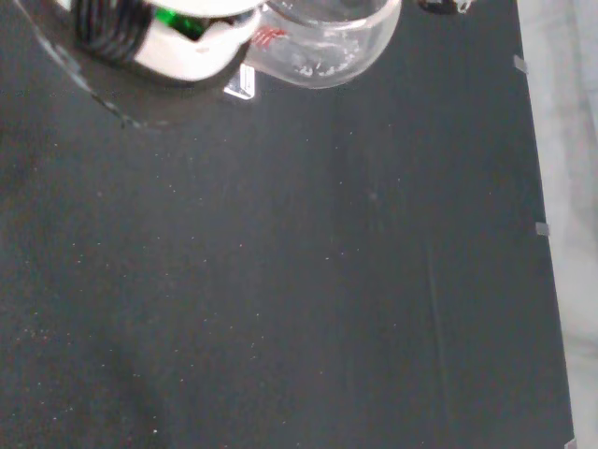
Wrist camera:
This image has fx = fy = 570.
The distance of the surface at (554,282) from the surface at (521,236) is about 11.0 cm.
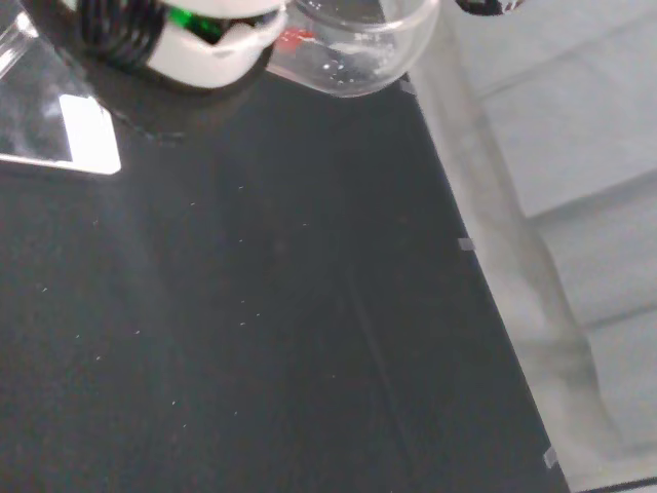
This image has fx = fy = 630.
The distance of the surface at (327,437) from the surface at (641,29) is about 87.1 cm.
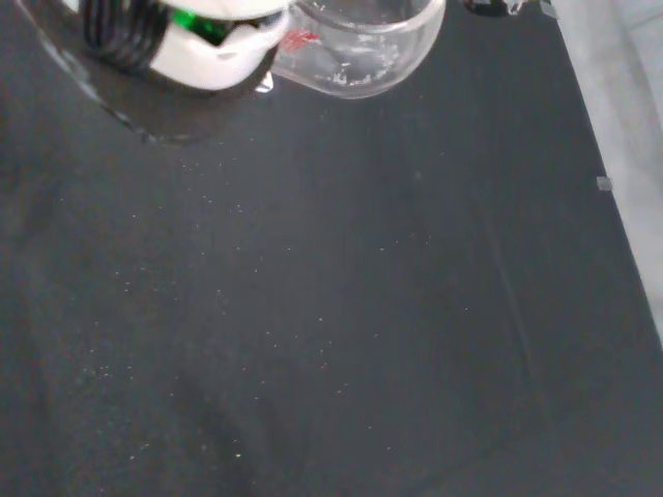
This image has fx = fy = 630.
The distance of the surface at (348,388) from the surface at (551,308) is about 30.0 cm.
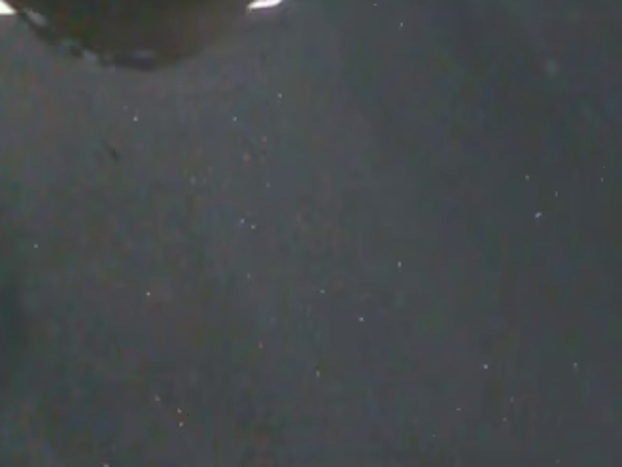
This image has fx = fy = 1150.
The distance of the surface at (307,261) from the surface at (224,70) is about 7.5 cm.
